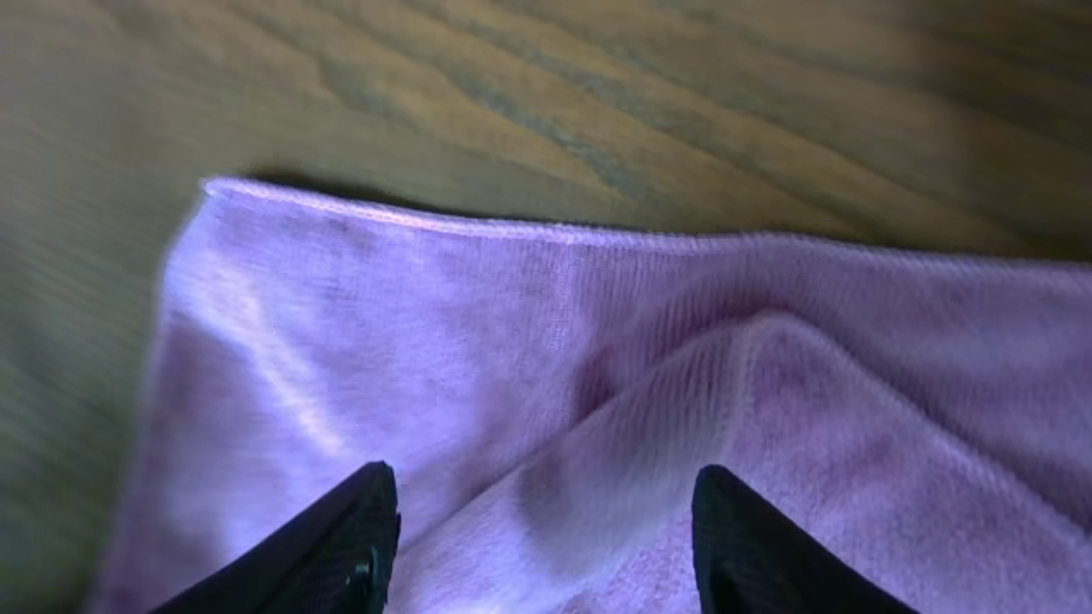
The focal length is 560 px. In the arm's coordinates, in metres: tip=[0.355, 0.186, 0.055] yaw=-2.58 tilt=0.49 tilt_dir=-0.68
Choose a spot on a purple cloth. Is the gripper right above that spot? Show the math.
Purple cloth: at (551, 364)
Where the gripper would land: (579, 433)
Error right in the image ≈ -0.008 m
Error up in the image ≈ 0.021 m
Image right, in the arm's axes = (cos(yaw), sin(yaw)) = (cos(-2.58), sin(-2.58)) = (-0.846, -0.533)
Image up, in the arm's axes = (-sin(yaw), cos(yaw)) = (0.533, -0.846)
Move = error right × image right + error up × image up = -0.008 × (-0.846, -0.533) + 0.021 × (0.533, -0.846) = (0.018, -0.014) m
Target = tip + move = (0.355, 0.186) + (0.018, -0.014) = (0.373, 0.172) m
Length of the move = √(0.018² + (-0.014)²) = 0.023 m
Lined up (within 0.02 m)? 0.023 ≥ 0.02, so no
